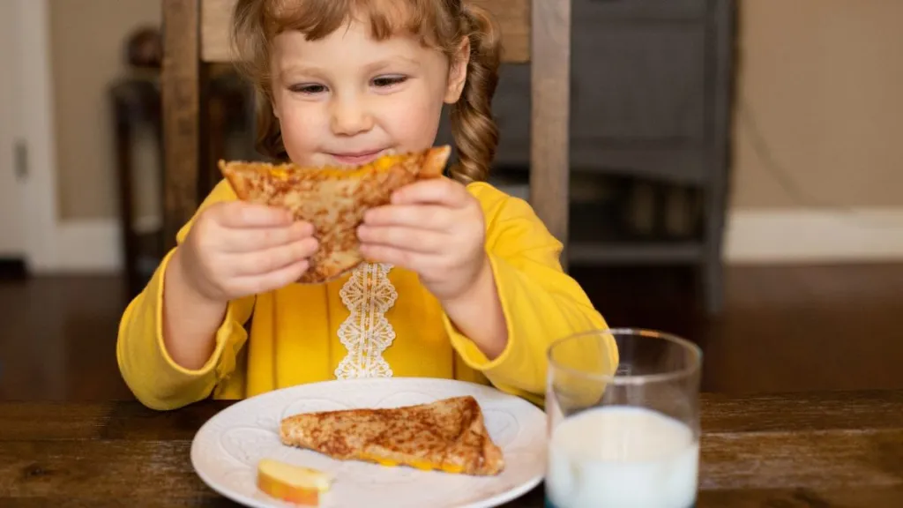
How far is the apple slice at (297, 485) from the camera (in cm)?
68.0
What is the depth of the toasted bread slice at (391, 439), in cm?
76.0
